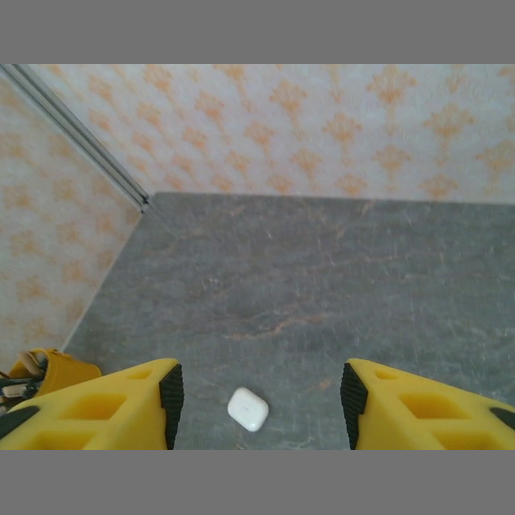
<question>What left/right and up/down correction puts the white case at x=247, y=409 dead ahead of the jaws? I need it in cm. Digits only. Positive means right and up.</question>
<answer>-2, -33</answer>
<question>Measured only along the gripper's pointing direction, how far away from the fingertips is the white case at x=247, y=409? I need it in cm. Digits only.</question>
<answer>24</answer>
